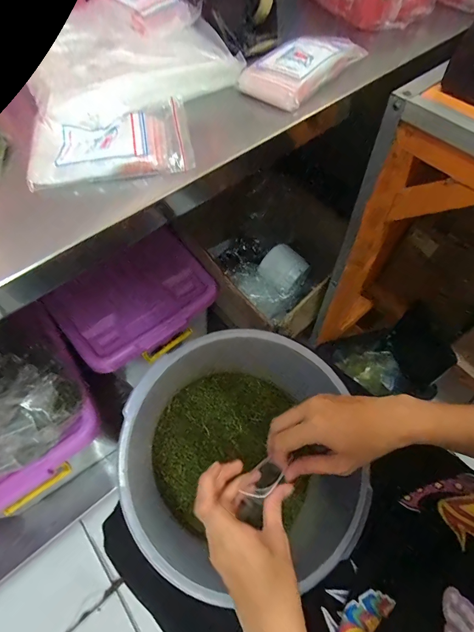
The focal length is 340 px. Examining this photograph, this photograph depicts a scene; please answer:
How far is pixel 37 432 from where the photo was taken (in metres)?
0.60

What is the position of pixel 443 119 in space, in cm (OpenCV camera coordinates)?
(22.9, -21.7, 37.7)

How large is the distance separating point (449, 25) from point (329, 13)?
19.1cm

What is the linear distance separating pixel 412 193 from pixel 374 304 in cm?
46.3

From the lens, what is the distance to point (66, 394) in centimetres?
63.8

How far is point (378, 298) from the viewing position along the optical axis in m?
0.88

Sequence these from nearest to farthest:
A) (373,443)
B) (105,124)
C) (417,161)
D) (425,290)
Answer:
1. (373,443)
2. (105,124)
3. (417,161)
4. (425,290)

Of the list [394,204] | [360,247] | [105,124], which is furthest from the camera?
[360,247]

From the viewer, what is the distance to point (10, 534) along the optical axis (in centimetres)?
85.6

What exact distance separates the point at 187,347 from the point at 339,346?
0.58 metres

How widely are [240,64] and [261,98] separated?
1.71 inches

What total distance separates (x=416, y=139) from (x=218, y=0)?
12.02 inches

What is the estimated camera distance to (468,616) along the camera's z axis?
0.26m

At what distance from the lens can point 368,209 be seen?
53.6 cm

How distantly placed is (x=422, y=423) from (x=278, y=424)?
5.16 inches

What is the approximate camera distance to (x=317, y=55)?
1.273 ft

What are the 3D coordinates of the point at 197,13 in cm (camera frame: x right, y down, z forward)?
(-5.2, -40.3, 45.3)

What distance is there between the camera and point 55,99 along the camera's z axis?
0.35 m

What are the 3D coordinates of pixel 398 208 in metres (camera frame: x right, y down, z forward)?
(0.231, -0.154, 0.488)

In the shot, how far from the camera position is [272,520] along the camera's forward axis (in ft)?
1.01

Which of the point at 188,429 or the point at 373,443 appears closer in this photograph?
the point at 373,443

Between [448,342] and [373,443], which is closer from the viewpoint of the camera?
[373,443]

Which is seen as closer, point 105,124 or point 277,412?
point 105,124
